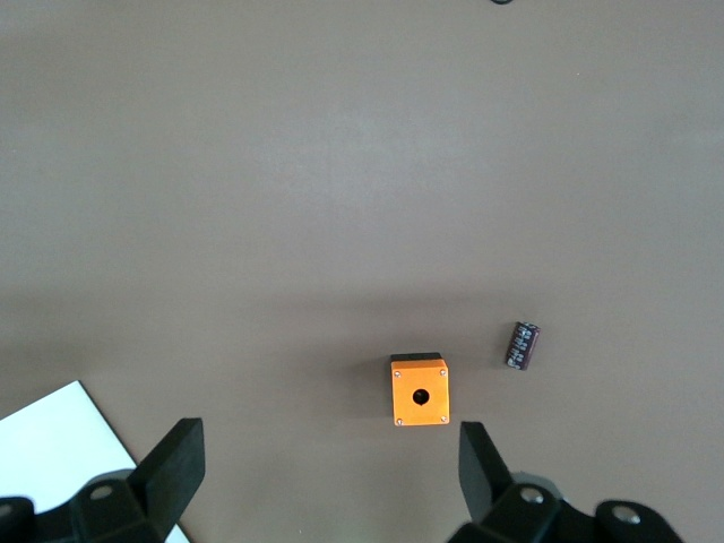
the spot at pixel [61, 291] camera range - 622 millimeters
depth of the spot at pixel [18, 174] - 601 millimeters
the spot at pixel [335, 503] camera distance - 658 millimeters
direct distance the spot at pixel [18, 174]–the spot at pixel [690, 270] - 939 millimeters
est. distance the spot at pixel [605, 154] to the spot at pixel [367, 54] - 343 millimeters
the spot at pixel [241, 151] observed depth - 590 millimeters
